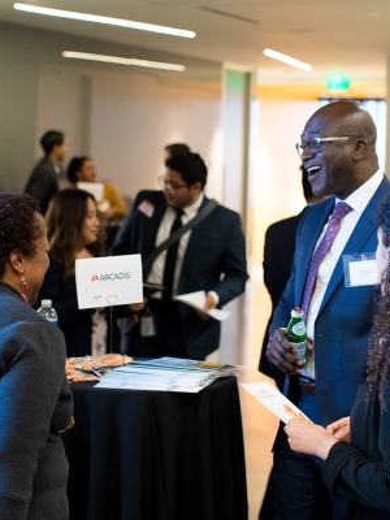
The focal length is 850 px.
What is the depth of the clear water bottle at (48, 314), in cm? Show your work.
Edges: (42, 299), (57, 326)
Physical size ≈ 12.7 cm
Size in pixels = √((57 − 42)² + (326 − 299)²) = 31 px
Distance = focal length × physical size ÷ size in pixels = 850 × 12.7 ÷ 31 = 348.2 cm
